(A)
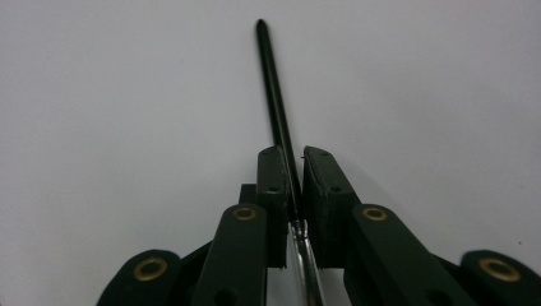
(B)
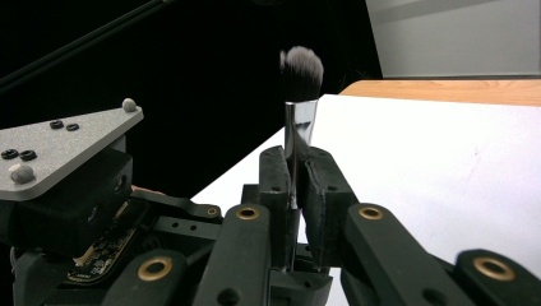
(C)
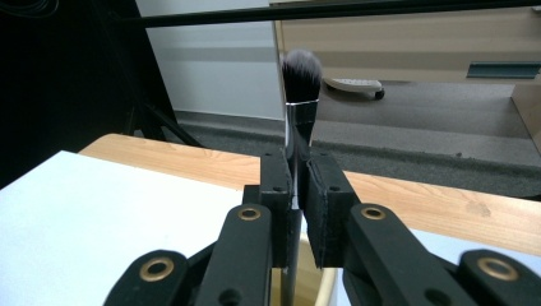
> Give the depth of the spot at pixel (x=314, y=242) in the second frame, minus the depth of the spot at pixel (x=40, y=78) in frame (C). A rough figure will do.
-112 cm
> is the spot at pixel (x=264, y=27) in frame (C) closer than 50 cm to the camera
no
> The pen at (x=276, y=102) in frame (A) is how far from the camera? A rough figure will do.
12 cm
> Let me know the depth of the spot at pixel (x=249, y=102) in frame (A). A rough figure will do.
13 cm
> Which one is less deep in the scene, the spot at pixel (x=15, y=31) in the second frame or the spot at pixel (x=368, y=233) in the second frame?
the spot at pixel (x=368, y=233) in the second frame
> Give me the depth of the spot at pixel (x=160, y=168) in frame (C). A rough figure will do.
48 cm
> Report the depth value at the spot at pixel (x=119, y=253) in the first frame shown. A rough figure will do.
10 cm
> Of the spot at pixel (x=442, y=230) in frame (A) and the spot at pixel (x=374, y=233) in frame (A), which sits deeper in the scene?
the spot at pixel (x=442, y=230) in frame (A)
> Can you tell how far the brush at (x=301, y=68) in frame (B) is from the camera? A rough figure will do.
9 cm
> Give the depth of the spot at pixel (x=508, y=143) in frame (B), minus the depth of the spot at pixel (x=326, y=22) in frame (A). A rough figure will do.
16 cm
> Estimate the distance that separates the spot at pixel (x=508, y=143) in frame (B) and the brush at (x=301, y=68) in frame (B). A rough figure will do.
33 cm
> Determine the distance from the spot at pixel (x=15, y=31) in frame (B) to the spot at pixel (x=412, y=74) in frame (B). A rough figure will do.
180 cm
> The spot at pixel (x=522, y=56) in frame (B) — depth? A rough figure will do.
117 cm
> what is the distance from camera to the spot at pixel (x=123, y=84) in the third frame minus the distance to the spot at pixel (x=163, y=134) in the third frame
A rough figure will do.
-25 cm
